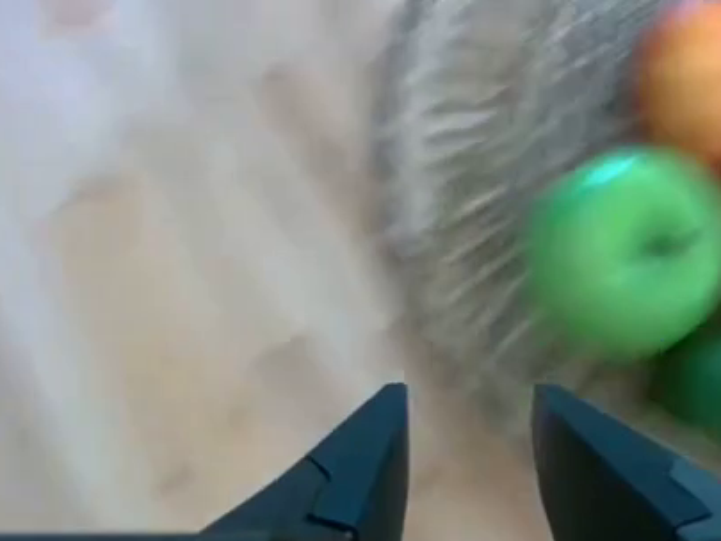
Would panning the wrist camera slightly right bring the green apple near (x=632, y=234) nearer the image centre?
yes
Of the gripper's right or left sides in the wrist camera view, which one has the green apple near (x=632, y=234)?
right
